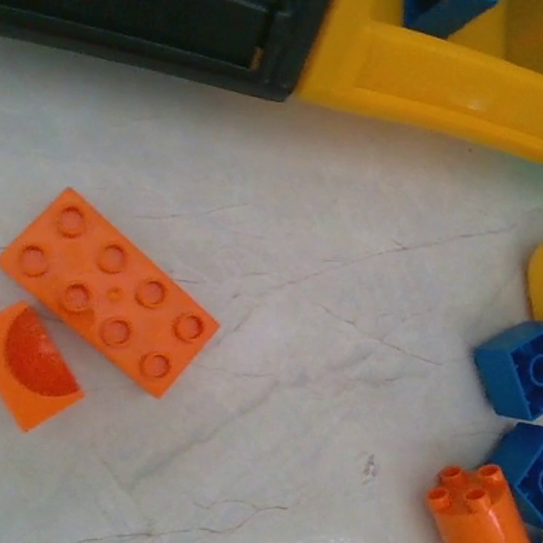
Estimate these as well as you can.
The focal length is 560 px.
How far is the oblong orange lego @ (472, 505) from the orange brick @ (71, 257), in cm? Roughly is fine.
Approximately 17 centimetres

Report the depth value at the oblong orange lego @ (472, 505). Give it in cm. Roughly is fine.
Approximately 21 centimetres

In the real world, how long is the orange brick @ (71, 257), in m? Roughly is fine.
Approximately 0.06 metres

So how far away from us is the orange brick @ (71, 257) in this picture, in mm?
Approximately 166 millimetres

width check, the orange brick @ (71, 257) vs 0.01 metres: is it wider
Yes

